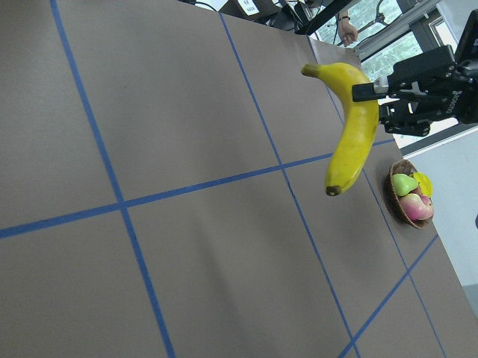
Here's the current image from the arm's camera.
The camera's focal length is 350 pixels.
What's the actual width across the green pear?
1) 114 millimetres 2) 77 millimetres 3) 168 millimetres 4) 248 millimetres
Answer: 2
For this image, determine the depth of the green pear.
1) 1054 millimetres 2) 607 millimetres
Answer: 1
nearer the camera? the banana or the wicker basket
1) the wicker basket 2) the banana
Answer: 2
